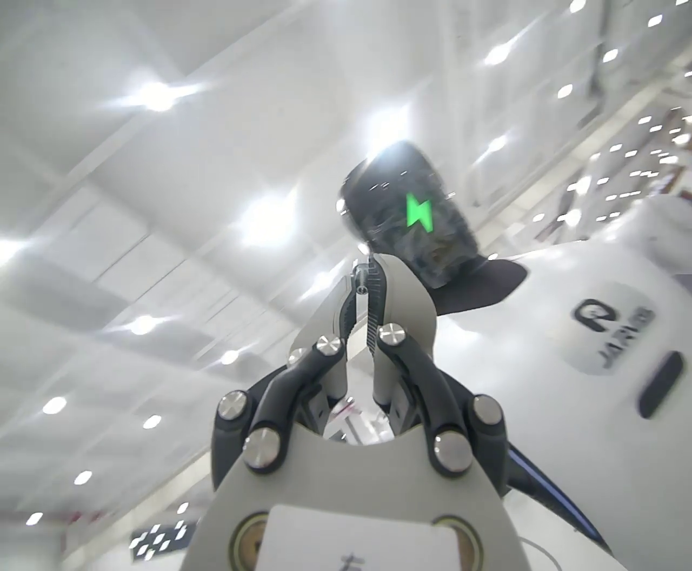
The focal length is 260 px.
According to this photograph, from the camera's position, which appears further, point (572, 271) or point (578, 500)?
point (572, 271)

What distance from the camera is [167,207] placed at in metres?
3.295

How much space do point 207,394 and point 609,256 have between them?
22.752ft

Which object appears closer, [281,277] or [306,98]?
[306,98]

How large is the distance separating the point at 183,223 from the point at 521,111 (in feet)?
17.908

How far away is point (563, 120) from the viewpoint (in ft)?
14.499

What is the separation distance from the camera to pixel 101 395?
4.265m

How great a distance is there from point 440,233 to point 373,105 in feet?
12.046

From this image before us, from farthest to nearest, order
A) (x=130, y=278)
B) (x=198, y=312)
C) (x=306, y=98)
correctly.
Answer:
1. (x=198, y=312)
2. (x=130, y=278)
3. (x=306, y=98)

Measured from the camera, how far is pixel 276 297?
4.899 metres

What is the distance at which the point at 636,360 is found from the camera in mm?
203

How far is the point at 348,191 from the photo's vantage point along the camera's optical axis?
0.371 metres

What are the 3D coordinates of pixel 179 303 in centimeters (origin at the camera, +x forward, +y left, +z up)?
(420.6, 302.0, -49.7)

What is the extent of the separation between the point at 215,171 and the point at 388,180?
363.2 cm

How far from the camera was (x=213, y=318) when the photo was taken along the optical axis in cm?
465.9

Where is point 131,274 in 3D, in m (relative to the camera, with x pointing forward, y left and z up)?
(3.669, 3.450, -0.019)

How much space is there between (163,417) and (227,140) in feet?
19.391

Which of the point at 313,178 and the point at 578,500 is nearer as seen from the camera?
the point at 578,500

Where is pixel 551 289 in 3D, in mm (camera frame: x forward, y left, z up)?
(274, -206, -16)

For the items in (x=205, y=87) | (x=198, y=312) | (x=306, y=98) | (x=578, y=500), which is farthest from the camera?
(x=198, y=312)

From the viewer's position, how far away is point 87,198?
114.19 inches

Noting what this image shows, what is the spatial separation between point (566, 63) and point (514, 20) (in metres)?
1.306

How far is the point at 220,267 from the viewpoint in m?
4.115
